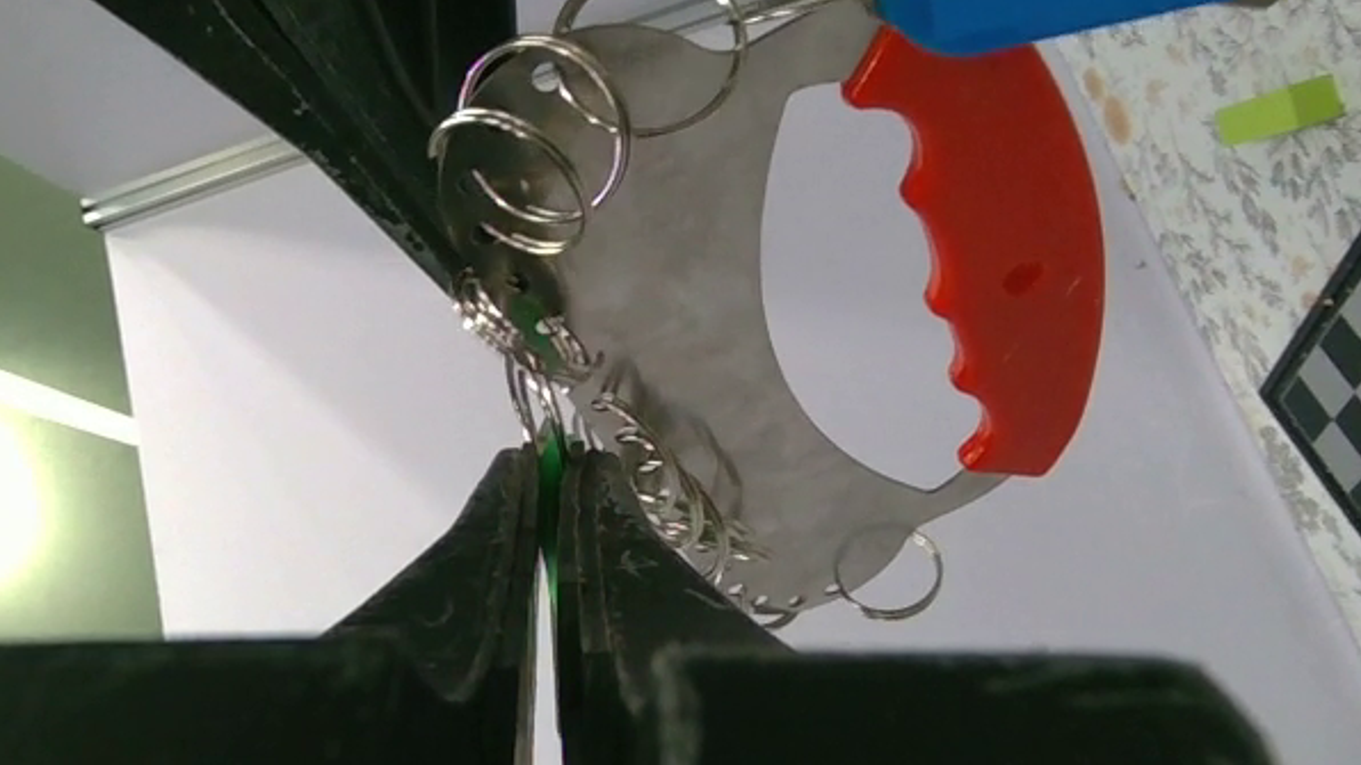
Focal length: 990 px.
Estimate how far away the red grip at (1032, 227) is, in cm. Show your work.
Actual size ≈ 2.4 cm
Endpoints: (932, 260), (1098, 207)
Size in pixels = sqrt((1098 - 932)^2 + (260 - 207)^2) = 174 px
Depth = focal length * actual size / size in pixels = 990 * 2.4 / 174 = 13.7 cm
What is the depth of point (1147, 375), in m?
0.792
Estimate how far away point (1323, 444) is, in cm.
61.9
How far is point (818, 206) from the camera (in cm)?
88.5
